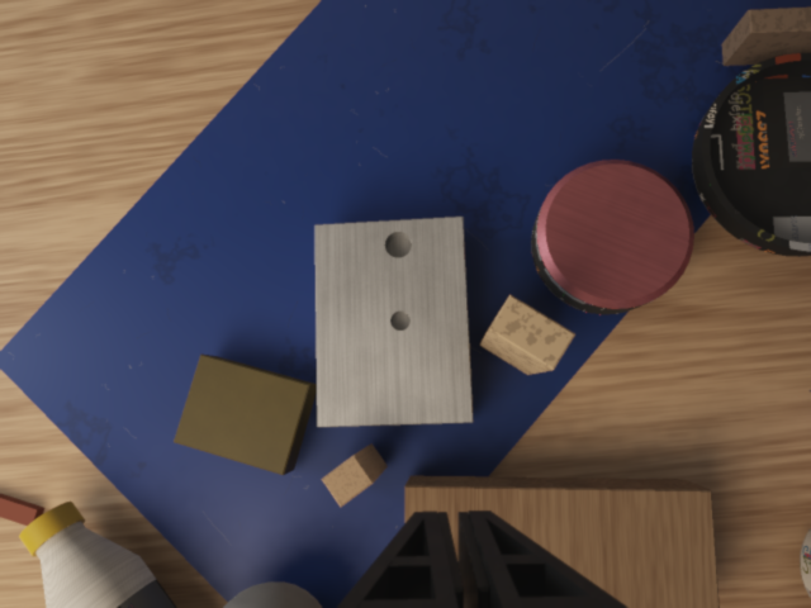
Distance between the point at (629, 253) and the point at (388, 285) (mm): 133
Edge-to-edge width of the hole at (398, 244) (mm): 15
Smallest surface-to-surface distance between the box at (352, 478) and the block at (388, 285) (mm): 12
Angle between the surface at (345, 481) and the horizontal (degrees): 0
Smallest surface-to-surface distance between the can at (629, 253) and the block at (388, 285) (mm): 41
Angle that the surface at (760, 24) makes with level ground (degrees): 2
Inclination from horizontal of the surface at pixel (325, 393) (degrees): 0
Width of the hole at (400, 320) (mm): 11
